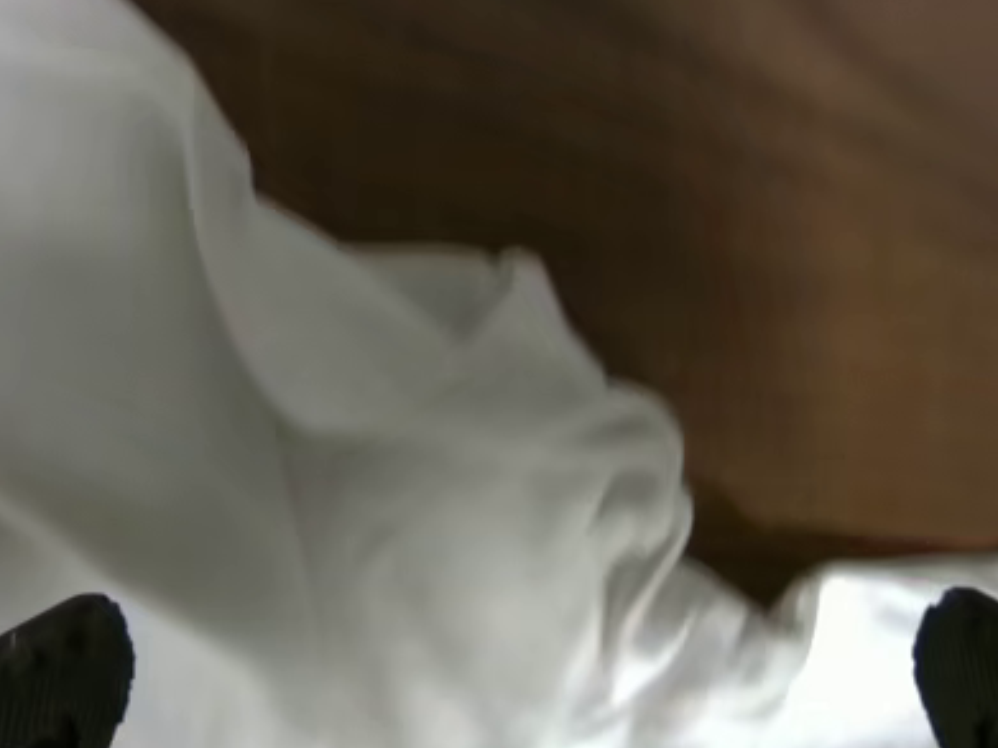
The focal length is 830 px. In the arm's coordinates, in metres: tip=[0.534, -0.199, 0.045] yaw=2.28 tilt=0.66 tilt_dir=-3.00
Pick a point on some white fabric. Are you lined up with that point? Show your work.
White fabric: pixel (70, 384)
Where the gripper would land if it went straight down: (423, 573)
Error right in the picture ≈ -0.053 m
Error up in the picture ≈ 0.029 m
Picture right, in the arm's axes = (cos(yaw), sin(yaw)) = (cos(2.28), sin(2.28)) = (-0.651, 0.759)
Picture up, in the arm's axes = (-sin(yaw), cos(yaw)) = (-0.759, -0.651)
Move = error right · picture right + error up · picture up = -0.053 · (-0.651, 0.759) + 0.029 · (-0.759, -0.651) = (0.012, -0.059) m
Target = tip + move = (0.534, -0.199) + (0.012, -0.059) = (0.546, -0.258) m
Length of the move = √(0.012² + (-0.059)²) = 0.060 m
Lined up (within 0.02 m)? 0.060 ≥ 0.02, so no
